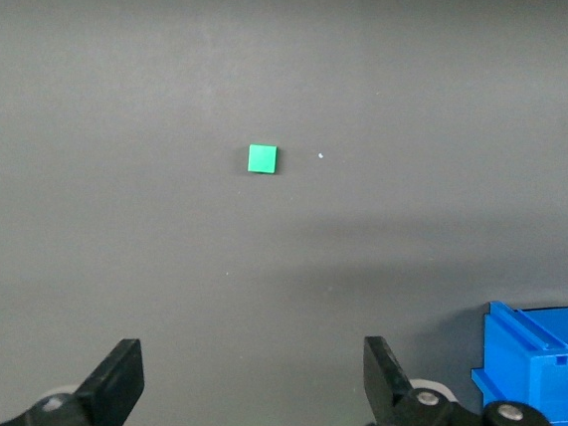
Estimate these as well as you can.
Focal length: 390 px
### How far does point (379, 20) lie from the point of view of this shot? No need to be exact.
Somewhere near 517 mm.

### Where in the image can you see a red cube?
This image doesn't seem to have a red cube in it.

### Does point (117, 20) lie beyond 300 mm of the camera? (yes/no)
yes

